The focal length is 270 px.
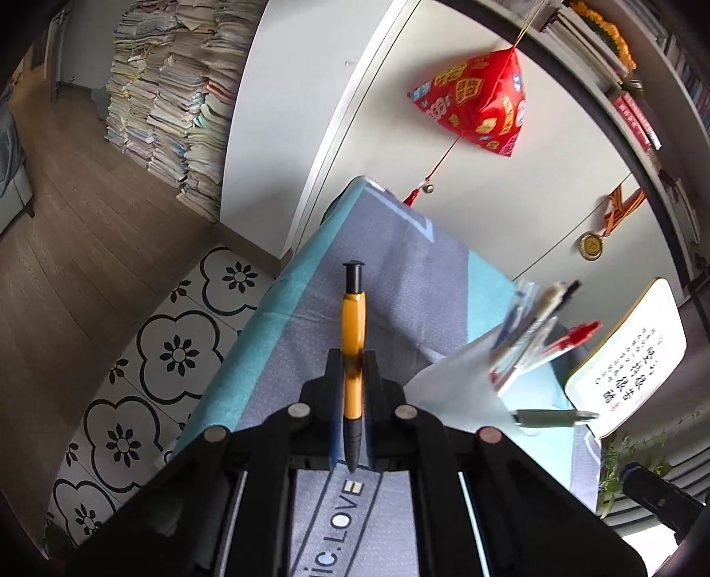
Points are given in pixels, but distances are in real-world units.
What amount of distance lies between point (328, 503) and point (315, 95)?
1.867 ft

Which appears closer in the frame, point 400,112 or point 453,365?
point 453,365

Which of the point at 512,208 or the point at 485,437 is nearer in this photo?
the point at 485,437

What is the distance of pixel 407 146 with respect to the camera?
485mm

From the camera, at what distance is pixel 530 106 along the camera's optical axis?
0.329 m

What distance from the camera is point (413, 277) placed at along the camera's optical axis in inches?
11.02

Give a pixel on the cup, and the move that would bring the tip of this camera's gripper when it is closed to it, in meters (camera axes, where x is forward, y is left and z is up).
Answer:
[462,386], offset (0.009, -0.060, -0.020)

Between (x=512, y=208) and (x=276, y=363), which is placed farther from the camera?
(x=512, y=208)

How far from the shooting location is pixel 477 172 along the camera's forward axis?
0.467 m

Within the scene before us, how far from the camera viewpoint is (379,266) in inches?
10.51

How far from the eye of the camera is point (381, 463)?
68mm

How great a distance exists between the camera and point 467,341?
0.868ft

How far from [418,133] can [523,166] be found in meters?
0.218

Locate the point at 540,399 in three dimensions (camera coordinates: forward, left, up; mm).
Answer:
(269, -234, -140)

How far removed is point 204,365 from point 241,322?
162 millimetres

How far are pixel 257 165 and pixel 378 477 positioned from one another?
2.085ft

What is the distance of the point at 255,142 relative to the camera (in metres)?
0.518

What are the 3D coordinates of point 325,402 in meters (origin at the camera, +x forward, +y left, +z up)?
(0.090, 0.011, -0.039)
